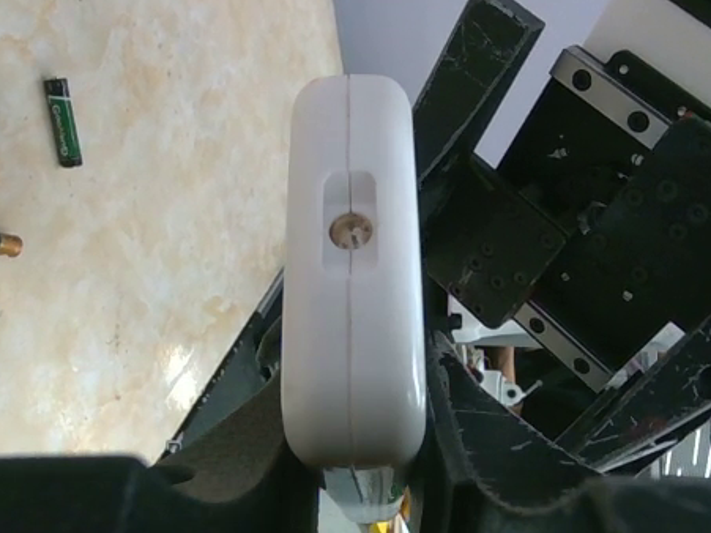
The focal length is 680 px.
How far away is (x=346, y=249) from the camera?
0.269ft

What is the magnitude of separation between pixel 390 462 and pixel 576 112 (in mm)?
154

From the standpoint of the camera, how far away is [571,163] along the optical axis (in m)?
0.209

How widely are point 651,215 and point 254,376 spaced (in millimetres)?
412

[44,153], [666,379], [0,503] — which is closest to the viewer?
[0,503]

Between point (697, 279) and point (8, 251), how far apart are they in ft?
0.891

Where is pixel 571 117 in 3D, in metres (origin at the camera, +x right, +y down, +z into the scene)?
(0.066, -0.045, 0.205)

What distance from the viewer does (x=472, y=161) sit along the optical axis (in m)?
0.217

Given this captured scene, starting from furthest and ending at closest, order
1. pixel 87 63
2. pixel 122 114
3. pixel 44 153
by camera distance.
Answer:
pixel 122 114
pixel 87 63
pixel 44 153

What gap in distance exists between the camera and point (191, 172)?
459 mm

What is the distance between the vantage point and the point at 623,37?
0.625ft

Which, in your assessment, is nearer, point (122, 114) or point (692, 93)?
point (692, 93)

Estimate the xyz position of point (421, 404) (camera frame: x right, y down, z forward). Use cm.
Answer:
(0.8, 1.6, 8.0)

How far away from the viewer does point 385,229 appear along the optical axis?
0.083 metres

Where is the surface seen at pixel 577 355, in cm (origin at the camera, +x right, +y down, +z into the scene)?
(7.1, 2.8, 21.5)

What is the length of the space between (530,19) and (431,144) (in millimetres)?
43

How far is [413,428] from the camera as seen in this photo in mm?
80

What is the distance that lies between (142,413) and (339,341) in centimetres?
36.3

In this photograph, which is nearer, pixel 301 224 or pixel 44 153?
pixel 301 224

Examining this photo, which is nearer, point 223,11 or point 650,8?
point 650,8

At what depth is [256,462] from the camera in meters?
0.083

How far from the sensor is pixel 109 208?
14.87 inches

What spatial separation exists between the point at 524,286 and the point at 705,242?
57 mm
